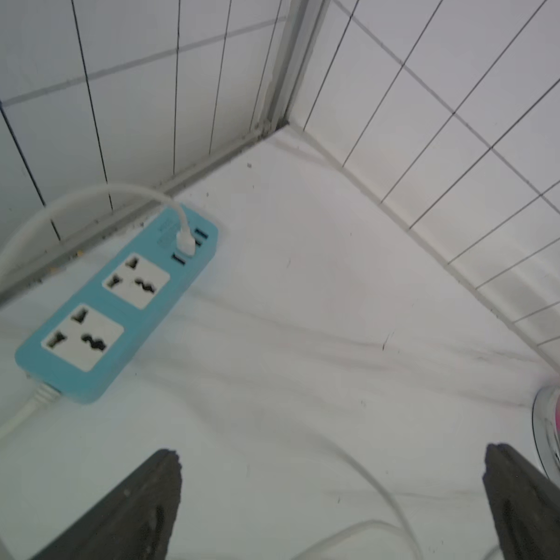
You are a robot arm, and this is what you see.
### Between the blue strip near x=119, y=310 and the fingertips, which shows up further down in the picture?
the fingertips

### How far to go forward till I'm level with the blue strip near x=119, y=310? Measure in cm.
13.9

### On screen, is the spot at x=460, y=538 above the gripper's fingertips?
no

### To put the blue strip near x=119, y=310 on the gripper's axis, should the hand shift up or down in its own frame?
down

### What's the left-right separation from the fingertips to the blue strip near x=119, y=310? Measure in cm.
left: 14.9

